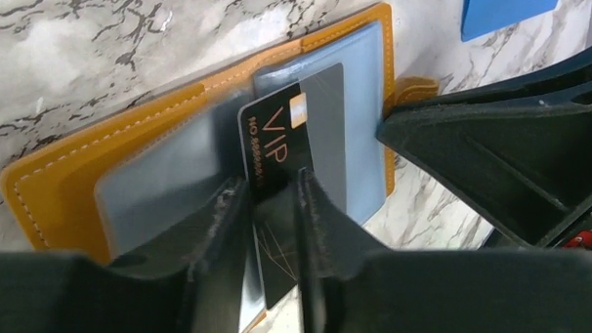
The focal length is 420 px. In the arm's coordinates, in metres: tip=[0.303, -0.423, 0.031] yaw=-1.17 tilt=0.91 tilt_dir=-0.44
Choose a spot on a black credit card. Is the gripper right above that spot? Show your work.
Black credit card: pixel (272, 135)
Where the gripper would land: (273, 179)
Offset right in the picture ≈ -0.002 m
Offset up in the picture ≈ 0.017 m
Picture right, in the arm's axes = (cos(yaw), sin(yaw)) = (cos(-1.17), sin(-1.17)) = (0.390, -0.921)
Picture up, in the arm's axes = (-sin(yaw), cos(yaw)) = (0.921, 0.390)
Move = offset right * picture right + offset up * picture up = -0.002 * (0.390, -0.921) + 0.017 * (0.921, 0.390) = (0.015, 0.008) m
New position = tip + move = (0.303, -0.423) + (0.015, 0.008) = (0.318, -0.415) m
Length of the move = sqrt(0.015^2 + 0.008^2) = 0.017 m
Lined up (within 0.02 m)? 0.017 < 0.02, so yes
